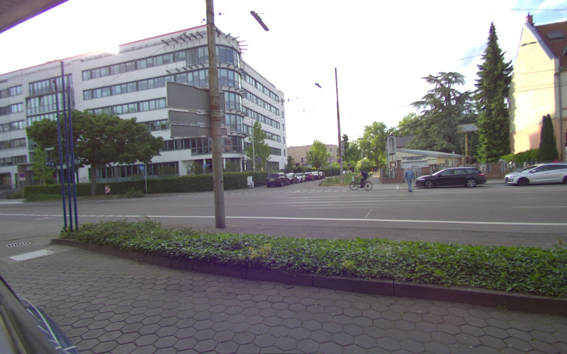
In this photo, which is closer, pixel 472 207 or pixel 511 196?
pixel 472 207

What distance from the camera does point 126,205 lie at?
2199cm

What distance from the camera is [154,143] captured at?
108ft

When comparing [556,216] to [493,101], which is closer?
[556,216]

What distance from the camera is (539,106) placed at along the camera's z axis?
29393 millimetres

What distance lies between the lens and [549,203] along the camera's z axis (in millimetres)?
11127

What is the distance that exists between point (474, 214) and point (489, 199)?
448 cm

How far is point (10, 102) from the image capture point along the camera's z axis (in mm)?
53791

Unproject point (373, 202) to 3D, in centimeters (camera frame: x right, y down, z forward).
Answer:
(473, 128, 1478)

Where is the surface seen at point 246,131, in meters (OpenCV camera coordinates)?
(-5.83, -7.69, 52.72)

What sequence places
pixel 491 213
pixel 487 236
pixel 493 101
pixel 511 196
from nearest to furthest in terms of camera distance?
pixel 487 236
pixel 491 213
pixel 511 196
pixel 493 101

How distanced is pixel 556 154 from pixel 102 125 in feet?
141

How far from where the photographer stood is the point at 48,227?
1248 cm

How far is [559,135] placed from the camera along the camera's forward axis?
26.3 m

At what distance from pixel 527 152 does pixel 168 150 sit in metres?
43.4

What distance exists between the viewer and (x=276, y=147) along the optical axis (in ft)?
221

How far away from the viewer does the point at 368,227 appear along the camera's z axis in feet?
28.7

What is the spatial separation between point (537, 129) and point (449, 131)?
40136 mm

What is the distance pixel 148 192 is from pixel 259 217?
2703 centimetres

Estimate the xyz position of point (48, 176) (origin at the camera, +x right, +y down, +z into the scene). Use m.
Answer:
(-33.23, 0.12, 42.42)

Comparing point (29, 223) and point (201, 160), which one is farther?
point (201, 160)

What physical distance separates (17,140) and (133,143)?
128 feet

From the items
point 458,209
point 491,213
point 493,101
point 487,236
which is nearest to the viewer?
point 487,236
